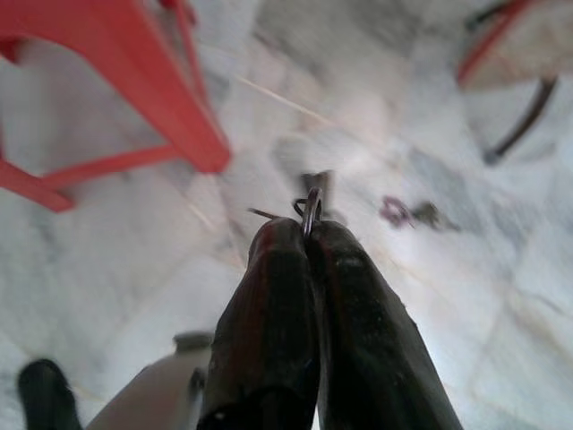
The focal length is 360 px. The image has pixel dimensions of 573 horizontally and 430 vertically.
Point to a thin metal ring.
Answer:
[312, 209]

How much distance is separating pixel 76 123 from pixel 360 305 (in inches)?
31.97

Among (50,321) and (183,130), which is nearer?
(183,130)

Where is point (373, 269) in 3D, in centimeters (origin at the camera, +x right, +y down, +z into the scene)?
(1.8, 1.1, 7.0)

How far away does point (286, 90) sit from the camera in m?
0.685

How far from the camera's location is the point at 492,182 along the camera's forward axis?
669 millimetres

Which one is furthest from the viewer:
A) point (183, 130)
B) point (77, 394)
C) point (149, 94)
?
point (77, 394)

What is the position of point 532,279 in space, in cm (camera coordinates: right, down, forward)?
(45.9, 12.5, 65.0)

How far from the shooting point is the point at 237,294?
65 mm

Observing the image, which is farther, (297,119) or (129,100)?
(297,119)

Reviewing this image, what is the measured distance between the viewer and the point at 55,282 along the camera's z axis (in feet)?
2.056

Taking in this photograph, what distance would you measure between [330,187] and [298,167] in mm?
69

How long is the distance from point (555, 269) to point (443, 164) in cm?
28.1

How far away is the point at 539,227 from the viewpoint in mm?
661

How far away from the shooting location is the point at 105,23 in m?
0.287

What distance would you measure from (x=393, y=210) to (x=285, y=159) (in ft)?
0.721

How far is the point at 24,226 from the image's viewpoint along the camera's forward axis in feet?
2.103

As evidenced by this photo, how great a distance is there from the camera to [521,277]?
650 millimetres
